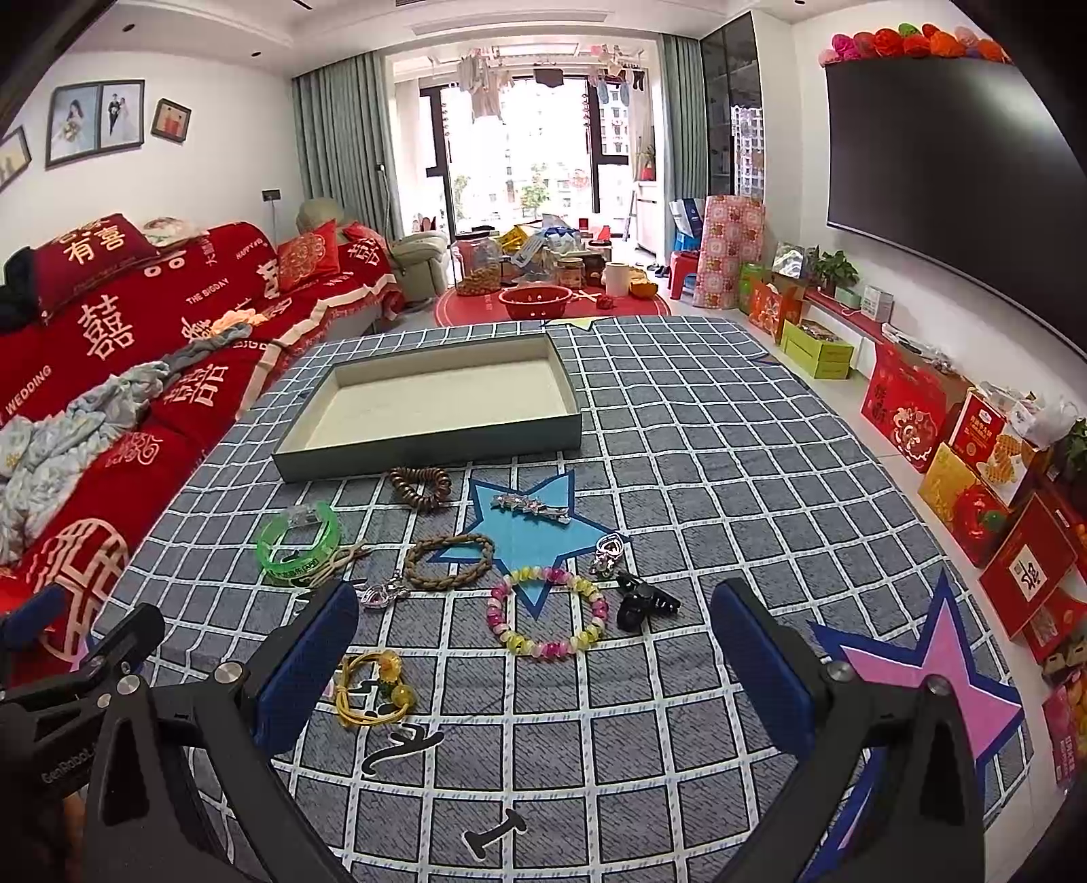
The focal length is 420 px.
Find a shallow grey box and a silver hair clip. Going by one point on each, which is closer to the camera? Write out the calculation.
Shallow grey box: at (496, 397), depth ≈ 45.4 cm
Silver hair clip: at (503, 501), depth ≈ 31.5 cm
Compare the depths: 31.5 < 45.4
Answer: silver hair clip
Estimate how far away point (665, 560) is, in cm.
26.4
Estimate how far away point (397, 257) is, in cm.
229.3
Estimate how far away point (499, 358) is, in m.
0.522
